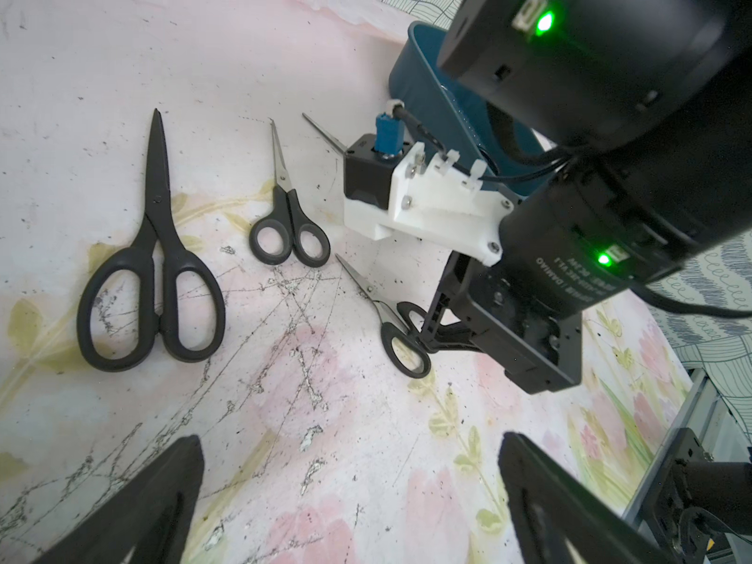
- Please find the distance between the small scissors at pixel <395, 330> and the gripper's fingertips. In inches, please.
- Close to 6.8 in.
- Please find the distance between the black scissors at pixel <132, 259> and the gripper's fingertips. In inches, please.
- Close to 6.4 in.
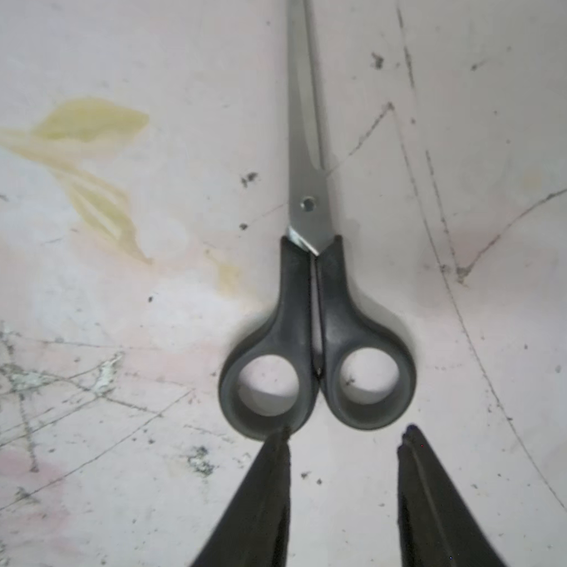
- Please find the distance between the scissors at pixel <310, 247> and the gripper's fingertips. In inches, please.
- Close to 2.0 in.
